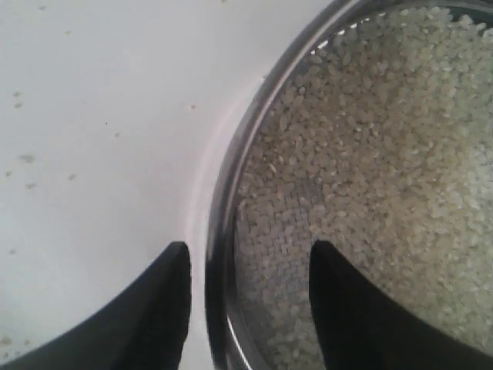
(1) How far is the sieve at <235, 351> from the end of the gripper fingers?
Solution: Estimated at 44 mm.
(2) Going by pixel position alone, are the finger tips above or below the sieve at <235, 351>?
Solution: In the photo, the finger tips are above the sieve at <235, 351>.
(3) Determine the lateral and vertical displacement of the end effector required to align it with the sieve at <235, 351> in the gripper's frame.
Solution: It's 6 mm to the left and 42 mm down.
